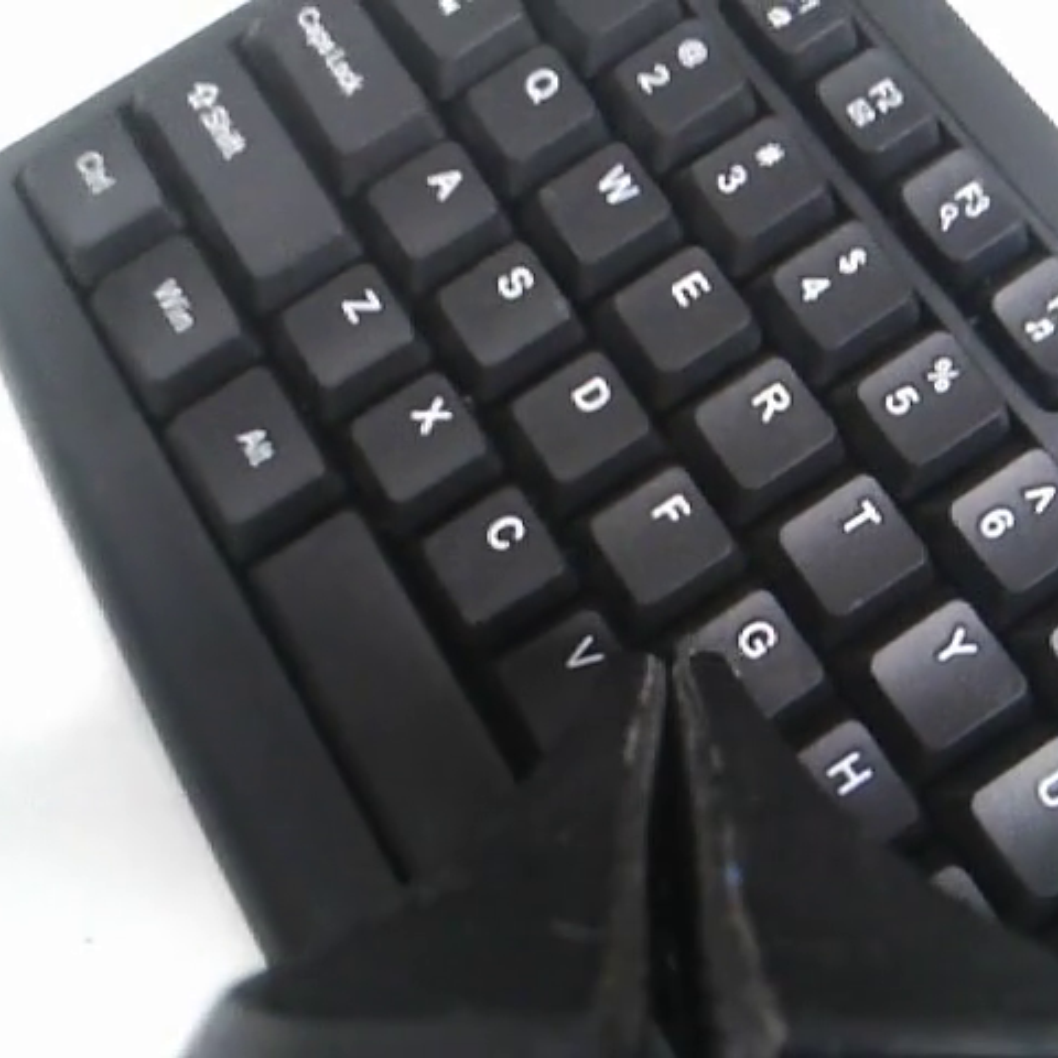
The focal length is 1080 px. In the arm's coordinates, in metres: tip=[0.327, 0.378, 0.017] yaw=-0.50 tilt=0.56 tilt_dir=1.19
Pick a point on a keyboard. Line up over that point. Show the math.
Keyboard: pixel (591, 397)
Going straight down, the gripper lands at: (669, 783)
Offset right in the picture ≈ -0.011 m
Offset up in the picture ≈ 0.047 m
Picture right, in the arm's axes = (cos(yaw), sin(yaw)) = (cos(-0.50), sin(-0.50)) = (0.878, -0.479)
Picture up, in the arm's axes = (-sin(yaw), cos(yaw)) = (0.479, 0.878)
Move = offset right × picture right + offset up × picture up = -0.011 × (0.878, -0.479) + 0.047 × (0.479, 0.878) = (0.013, 0.047) m
New position = tip + move = (0.327, 0.378) + (0.013, 0.047) = (0.340, 0.425) m
Distance to move = √(0.013² + 0.047²) = 0.049 m
Already lined up (within 0.02 m)? 0.049 ≥ 0.02, so no
